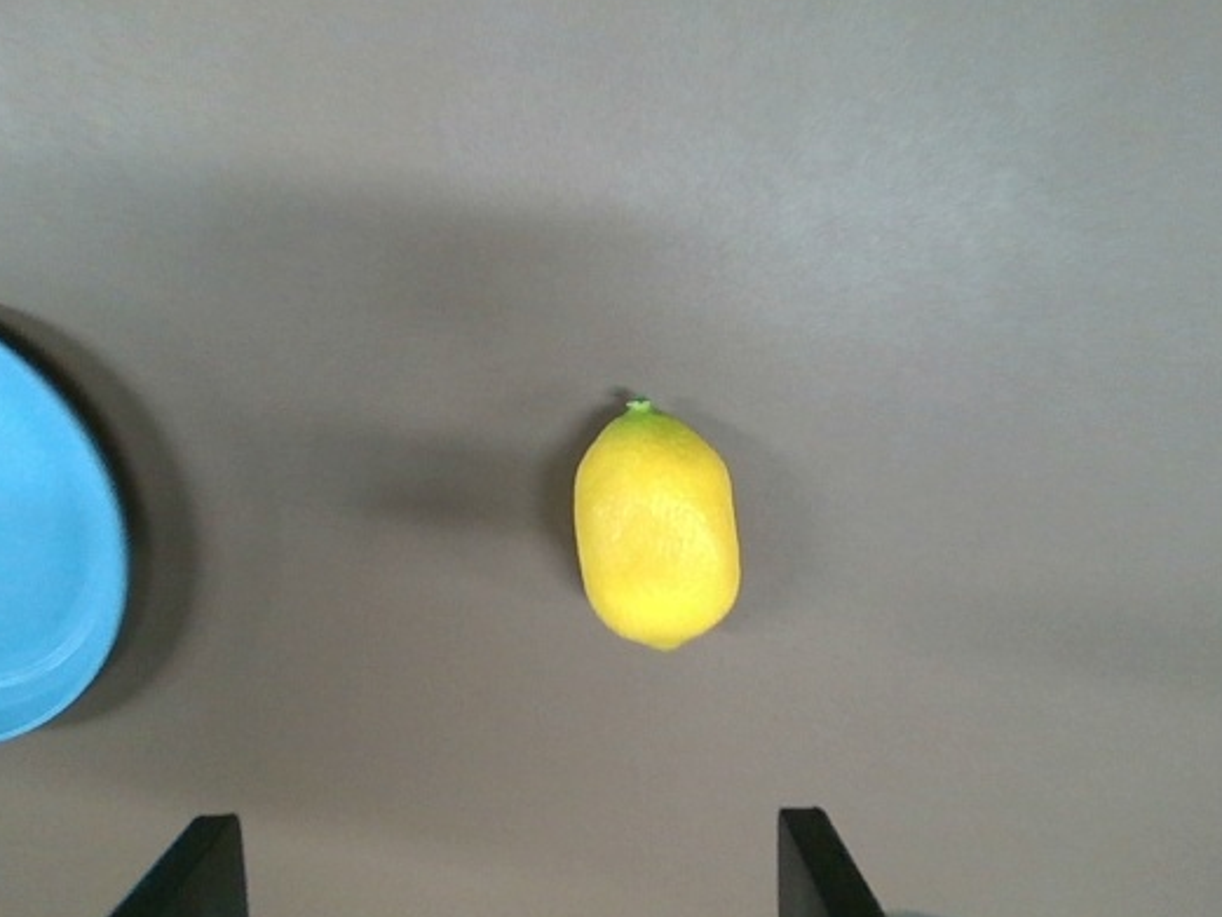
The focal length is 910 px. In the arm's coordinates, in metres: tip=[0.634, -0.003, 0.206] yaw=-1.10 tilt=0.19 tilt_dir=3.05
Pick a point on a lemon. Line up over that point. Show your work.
Lemon: at (653, 493)
Spot straight below the gripper: (583, 536)
Gap right in the picture ≈ 0.023 m
Gap up in the picture ≈ 0.017 m
Picture right, in the arm's axes = (cos(yaw), sin(yaw)) = (cos(-1.10), sin(-1.10)) = (0.454, -0.891)
Picture up, in the arm's axes = (-sin(yaw), cos(yaw)) = (0.891, 0.454)
Move = gap right · picture right + gap up · picture up = 0.023 · (0.454, -0.891) + 0.017 · (0.891, 0.454) = (0.026, -0.013) m
Target = tip + move = (0.634, -0.003) + (0.026, -0.013) = (0.660, -0.016) m
Length of the move = √(0.026² + (-0.013)²) = 0.029 m
Lined up already (within 0.02 m)? 0.029 ≥ 0.02, so no
